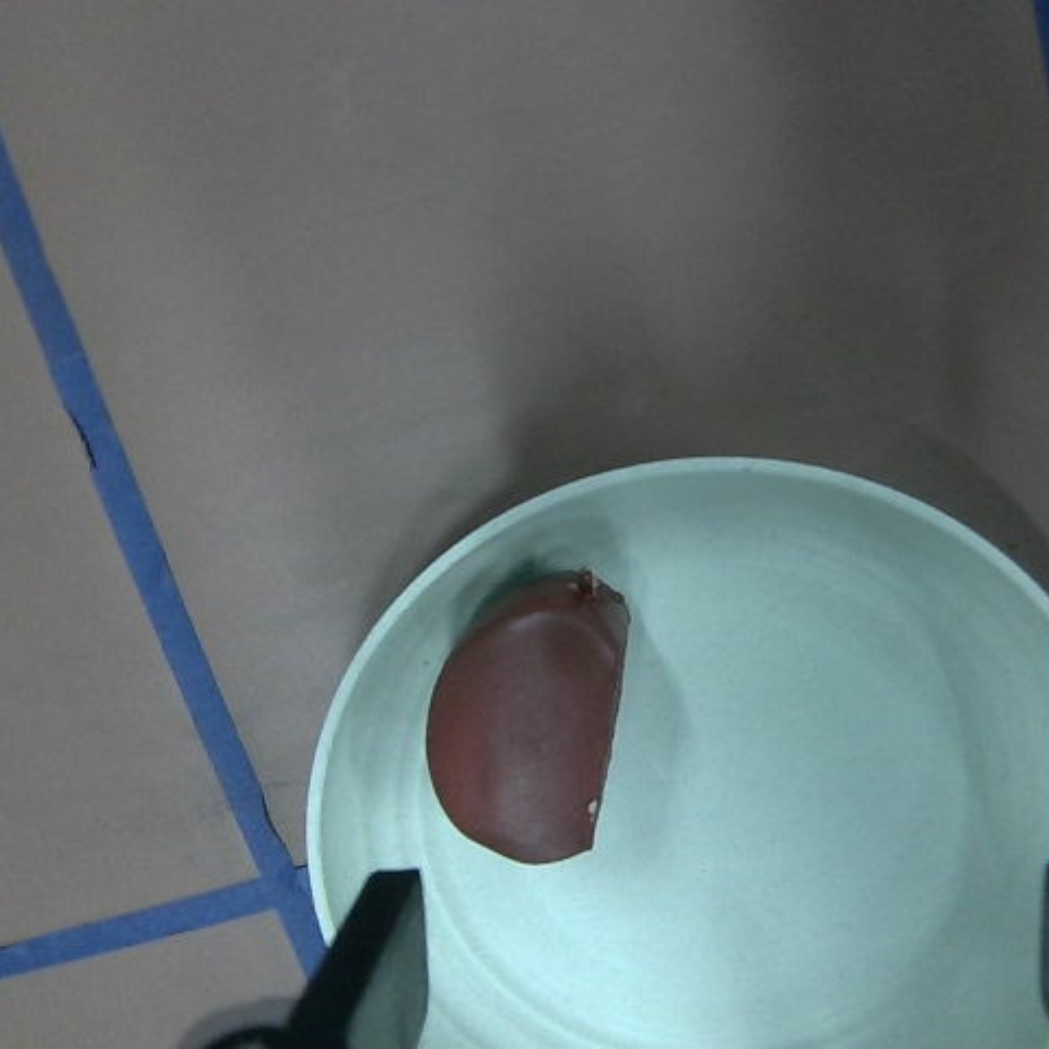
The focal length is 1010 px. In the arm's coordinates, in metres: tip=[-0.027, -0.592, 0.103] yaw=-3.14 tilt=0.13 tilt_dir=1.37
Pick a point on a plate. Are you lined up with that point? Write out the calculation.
Plate: pixel (868, 733)
Spot straight below the gripper: (707, 668)
Offset right in the image ≈ 0.042 m
Offset up in the image ≈ -0.017 m
Image right, in the arm's axes = (cos(yaw), sin(yaw)) = (cos(-3.14), sin(-3.14)) = (-1.000, -0.002)
Image up, in the arm's axes = (-sin(yaw), cos(yaw)) = (0.002, -1.000)
Move = offset right · image right + offset up · image up = 0.042 · (-1.000, -0.002) + (-0.017) · (0.002, -1.000) = (-0.042, 0.017) m
Goal = tip + move = (-0.027, -0.592) + (-0.042, 0.017) = (-0.069, -0.575) m
Distance to move = √((-0.042)² + 0.017²) = 0.045 m
Lined up (within 0.02 m)? 0.045 ≥ 0.02, so no
